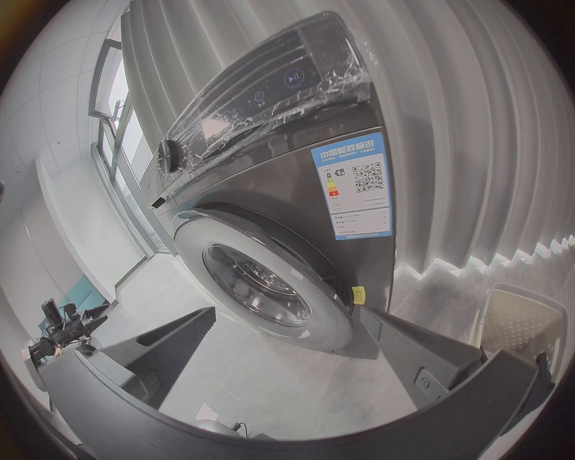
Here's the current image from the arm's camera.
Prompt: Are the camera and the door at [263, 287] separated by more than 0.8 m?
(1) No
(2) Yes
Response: 1

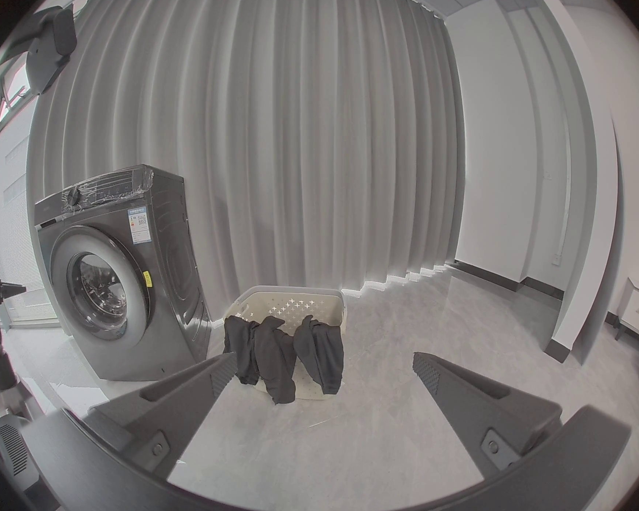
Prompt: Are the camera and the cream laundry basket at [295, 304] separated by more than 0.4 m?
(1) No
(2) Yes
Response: 2

